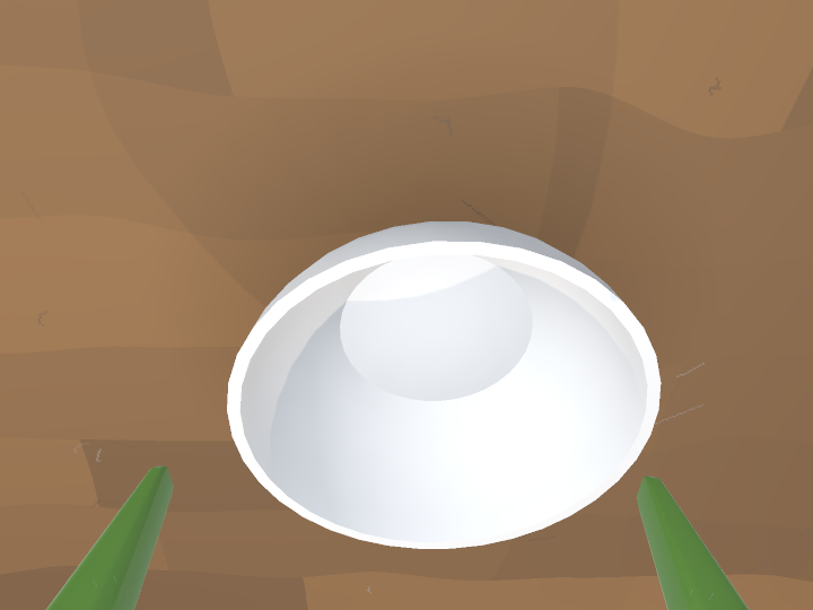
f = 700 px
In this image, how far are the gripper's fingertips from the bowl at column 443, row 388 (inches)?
2.3 inches

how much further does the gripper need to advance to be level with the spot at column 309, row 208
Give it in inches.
2.2 inches

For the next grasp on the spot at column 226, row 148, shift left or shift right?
left

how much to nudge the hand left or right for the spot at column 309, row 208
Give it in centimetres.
left 2.4 centimetres

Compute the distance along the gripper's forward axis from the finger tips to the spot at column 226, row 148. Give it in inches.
2.2 inches

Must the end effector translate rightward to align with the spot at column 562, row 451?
yep

